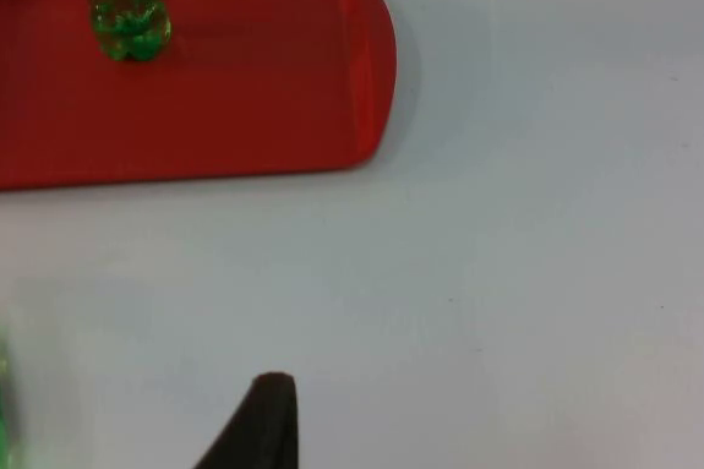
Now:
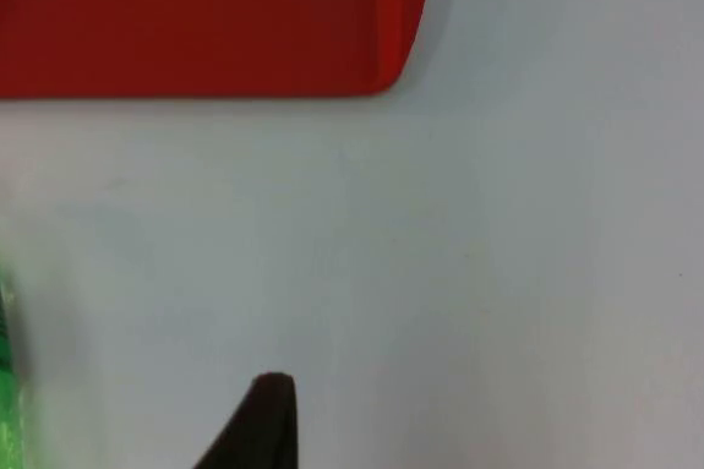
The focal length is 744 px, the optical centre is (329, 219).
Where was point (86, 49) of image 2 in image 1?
[85, 145]
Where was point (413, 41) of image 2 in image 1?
[386, 118]
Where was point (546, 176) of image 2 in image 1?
[523, 225]
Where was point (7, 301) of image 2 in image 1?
[0, 367]
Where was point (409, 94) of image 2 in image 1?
[387, 164]
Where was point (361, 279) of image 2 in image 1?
[353, 325]
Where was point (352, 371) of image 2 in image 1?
[348, 411]
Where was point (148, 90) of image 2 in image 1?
[143, 173]
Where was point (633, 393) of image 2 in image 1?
[635, 414]
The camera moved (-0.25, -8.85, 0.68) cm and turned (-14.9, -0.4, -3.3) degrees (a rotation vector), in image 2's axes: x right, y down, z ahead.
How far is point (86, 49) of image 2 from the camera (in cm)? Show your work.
Same point in image 1: (85, 145)
Lens distortion: small
Without the rotation = (85, 145) rotated by (14.9, 0.4, 3.3) degrees = (86, -75)
Disparity in y = -75 − 49 = -124 px
Pixels from centre = -75 − 219 = -294 px
Depth = (focal length × move down − pixels from centre × move ahead) / disparity = (744 × (-8.85) − (-294) × 0.68) / (-124) = (-6584.4 − (-199.92)) / (-124) = -6384.48 / (-124) = 51.5 cm
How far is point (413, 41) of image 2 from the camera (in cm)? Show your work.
Same point in image 1: (386, 118)
Lens distortion: small
Without the rotation = (386, 118) rotated by (14.9, 0.4, 3.3) degrees = (408, -87)
Disparity in y = -87 − 41 = -128 px
Pixels from centre = -87 − 219 = -306 px
Depth = (focal length × move down − pixels from centre × move ahead) / disparity = (744 × (-8.85) − (-306) × 0.68) / (-128) = (-6584.4 − (-208.08)) / (-128) = -6376.32 / (-128) = 49.8 cm
